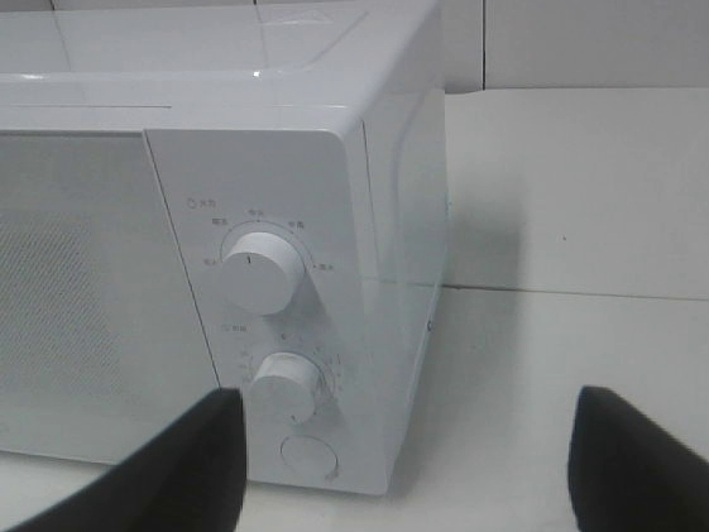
**Question:** In the camera image, which side of the round button at pixel x=262, y=273, left or right, is the one farther from the gripper?
A. left
B. right
**Answer:** A

**Question:** From the camera's view, to which side is the gripper displaced from the round button at pixel x=262, y=273, left or right?
A. left
B. right
**Answer:** B

